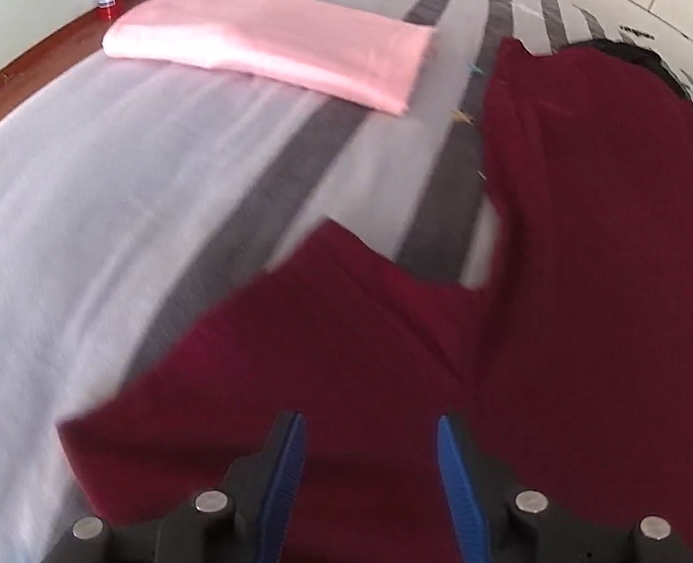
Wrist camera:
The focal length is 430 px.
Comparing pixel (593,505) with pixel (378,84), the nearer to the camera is pixel (593,505).
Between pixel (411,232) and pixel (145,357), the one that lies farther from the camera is pixel (411,232).
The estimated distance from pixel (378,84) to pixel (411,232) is 13.9 cm.
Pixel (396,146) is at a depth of 29.5 cm.
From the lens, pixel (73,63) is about 116.1 cm away.
